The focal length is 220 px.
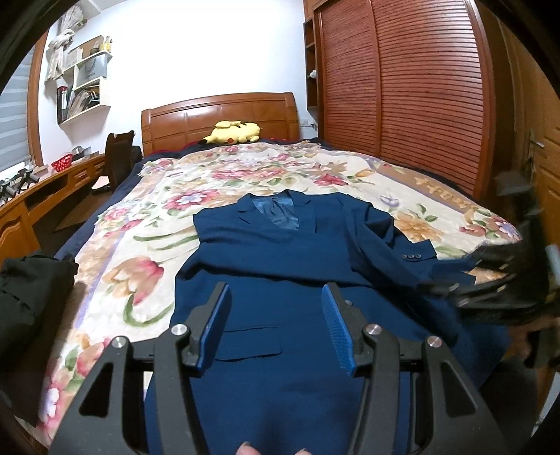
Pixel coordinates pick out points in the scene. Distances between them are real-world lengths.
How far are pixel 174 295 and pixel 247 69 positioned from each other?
2124 mm

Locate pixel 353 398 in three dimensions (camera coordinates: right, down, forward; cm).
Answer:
(7.1, 15.8, 15.1)

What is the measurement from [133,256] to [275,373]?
420mm

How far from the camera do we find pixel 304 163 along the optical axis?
3.699 feet

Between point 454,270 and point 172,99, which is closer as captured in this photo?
point 454,270

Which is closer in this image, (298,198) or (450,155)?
(298,198)

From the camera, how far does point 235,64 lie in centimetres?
155.9

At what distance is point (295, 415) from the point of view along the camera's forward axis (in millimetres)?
144

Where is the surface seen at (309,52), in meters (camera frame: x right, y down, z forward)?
(0.316, -1.846, 1.618)

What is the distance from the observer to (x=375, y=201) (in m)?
0.62

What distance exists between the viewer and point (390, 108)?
0.94 metres

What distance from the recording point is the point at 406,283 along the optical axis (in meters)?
0.24

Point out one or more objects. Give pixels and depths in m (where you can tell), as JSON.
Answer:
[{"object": "slatted wardrobe", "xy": [413, 91], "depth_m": 0.753}, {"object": "bed", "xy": [147, 224], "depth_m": 0.566}, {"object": "flap pocket", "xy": [250, 341], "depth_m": 0.233}, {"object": "wooden counter", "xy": [42, 195]}, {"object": "wooden headboard", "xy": [220, 116], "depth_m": 1.686}, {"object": "yellow plush toy", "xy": [234, 131], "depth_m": 1.593}]

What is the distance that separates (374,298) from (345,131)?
149.2 centimetres

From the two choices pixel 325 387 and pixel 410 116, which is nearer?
pixel 325 387

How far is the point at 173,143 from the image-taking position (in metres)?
1.62

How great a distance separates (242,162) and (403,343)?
133.7 cm

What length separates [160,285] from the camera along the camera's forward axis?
34.1 cm
